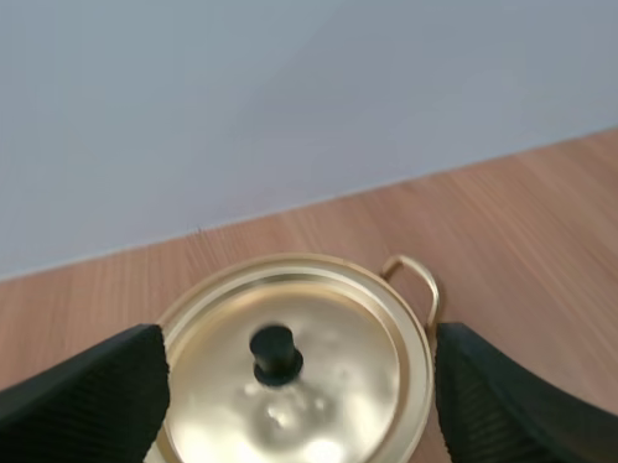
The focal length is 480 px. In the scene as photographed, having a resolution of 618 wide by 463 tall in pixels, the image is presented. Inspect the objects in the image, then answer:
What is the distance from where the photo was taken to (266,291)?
32.2cm

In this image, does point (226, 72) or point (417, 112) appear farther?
point (417, 112)

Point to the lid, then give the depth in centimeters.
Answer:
[320, 424], 24.8 centimeters

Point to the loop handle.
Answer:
[416, 277]

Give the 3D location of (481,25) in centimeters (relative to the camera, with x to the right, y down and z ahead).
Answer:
(15.0, -18.0, 40.3)

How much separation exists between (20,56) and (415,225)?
1.097ft

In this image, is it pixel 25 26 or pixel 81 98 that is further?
pixel 81 98

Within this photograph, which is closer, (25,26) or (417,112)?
(25,26)

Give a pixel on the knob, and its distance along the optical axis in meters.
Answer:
[275, 352], 0.252 meters

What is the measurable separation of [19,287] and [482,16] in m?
0.472

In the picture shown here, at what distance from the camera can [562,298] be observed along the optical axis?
367 mm

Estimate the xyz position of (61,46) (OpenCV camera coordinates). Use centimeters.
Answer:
(-16.9, -12.7, 34.1)

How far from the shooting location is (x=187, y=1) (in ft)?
1.117

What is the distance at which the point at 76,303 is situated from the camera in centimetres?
42.8

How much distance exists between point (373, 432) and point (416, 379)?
0.123 feet

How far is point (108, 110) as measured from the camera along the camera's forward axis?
14.92 inches

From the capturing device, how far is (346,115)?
1.415ft

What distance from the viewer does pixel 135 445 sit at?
0.351 ft

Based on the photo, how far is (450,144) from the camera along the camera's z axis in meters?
0.482

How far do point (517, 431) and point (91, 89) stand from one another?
1.234ft
